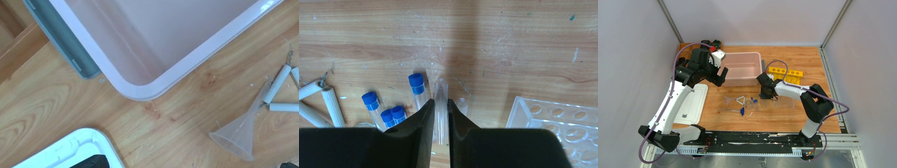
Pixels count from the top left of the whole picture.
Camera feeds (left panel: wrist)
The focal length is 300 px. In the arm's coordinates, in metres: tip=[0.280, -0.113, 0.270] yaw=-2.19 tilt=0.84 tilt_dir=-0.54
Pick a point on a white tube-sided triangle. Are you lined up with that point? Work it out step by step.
White tube-sided triangle: at (291, 93)
Spot straight below the gripper: (210, 134)
Gap right in the image ≈ 0.105 m
Gap up in the image ≈ 0.056 m
Image right, in the arm's axes = (cos(yaw), sin(yaw)) = (cos(-2.19), sin(-2.19)) = (-0.580, -0.814)
Image up, in the arm's axes = (-sin(yaw), cos(yaw)) = (0.814, -0.580)
Move = gap right × image right + gap up × image up = 0.105 × (-0.580, -0.814) + 0.056 × (0.814, -0.580) = (-0.015, -0.118) m
Target = tip + move = (0.280, -0.113) + (-0.015, -0.118) = (0.265, -0.231) m
Length of the move = √((-0.015)² + (-0.118)²) = 0.119 m
Lined up (within 0.02 m)? 0.119 ≥ 0.02, so no
